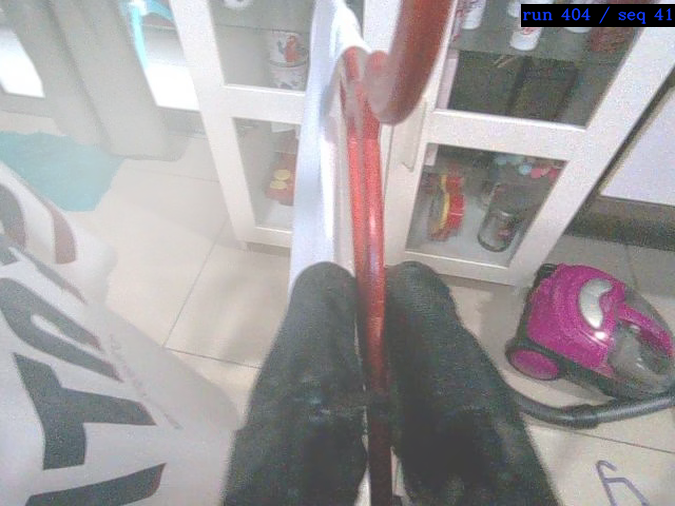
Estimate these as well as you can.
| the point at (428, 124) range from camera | 27 inches |
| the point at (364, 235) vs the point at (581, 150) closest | the point at (364, 235) |
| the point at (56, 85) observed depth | 41 inches |
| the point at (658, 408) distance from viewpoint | 33 inches |
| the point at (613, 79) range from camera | 23 inches |
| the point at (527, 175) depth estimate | 30 inches |
